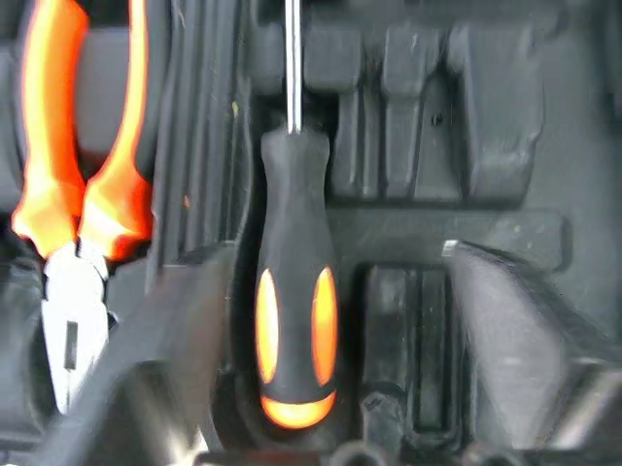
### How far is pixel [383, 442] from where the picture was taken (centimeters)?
10 cm

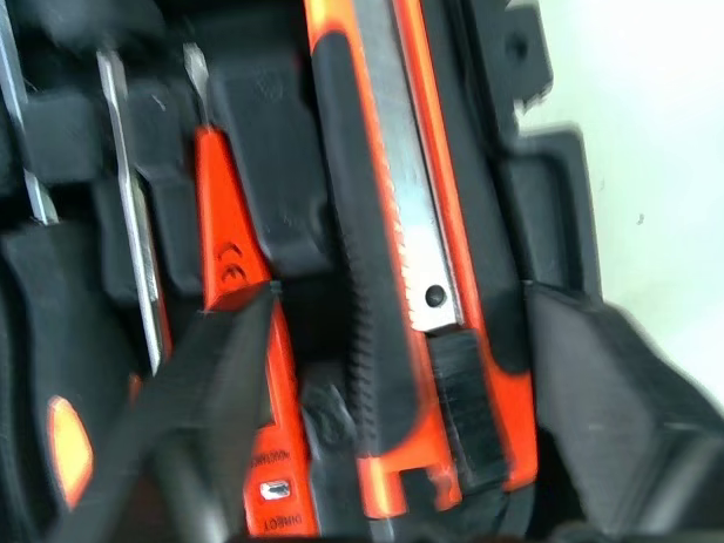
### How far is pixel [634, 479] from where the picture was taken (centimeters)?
7 cm

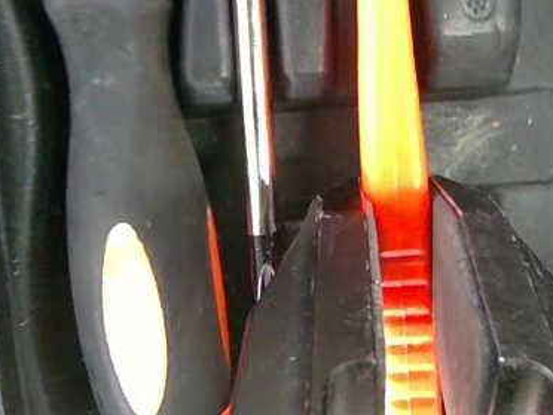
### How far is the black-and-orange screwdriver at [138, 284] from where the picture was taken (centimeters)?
9 cm

